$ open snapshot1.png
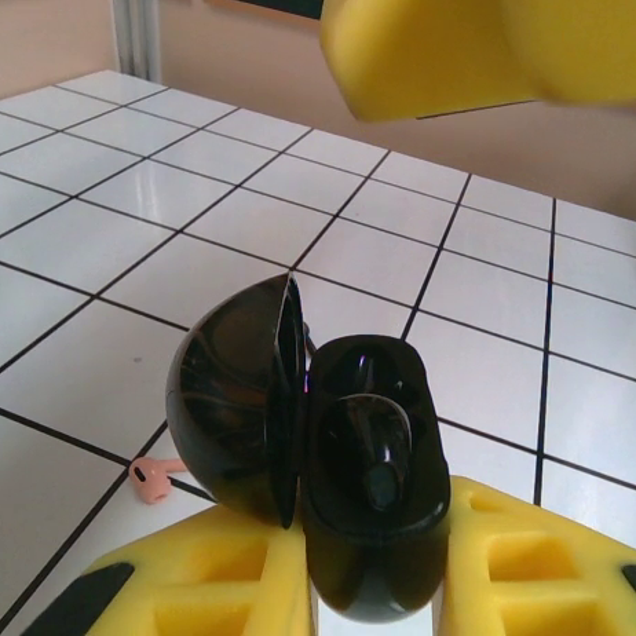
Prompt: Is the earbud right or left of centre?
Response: left

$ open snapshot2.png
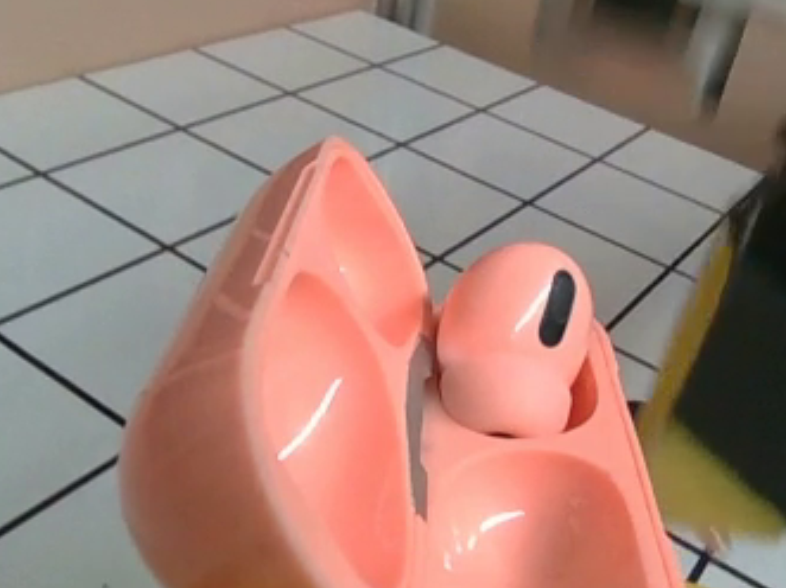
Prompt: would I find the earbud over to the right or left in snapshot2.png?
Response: right

